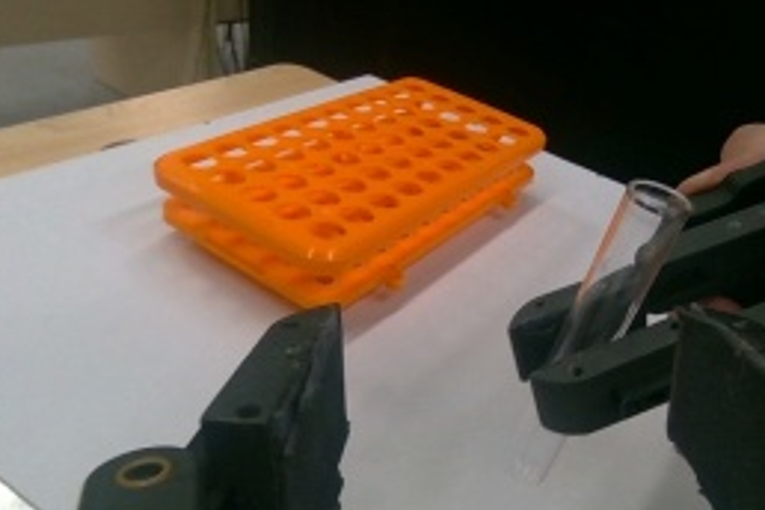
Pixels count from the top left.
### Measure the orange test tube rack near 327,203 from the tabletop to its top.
4.9 centimetres

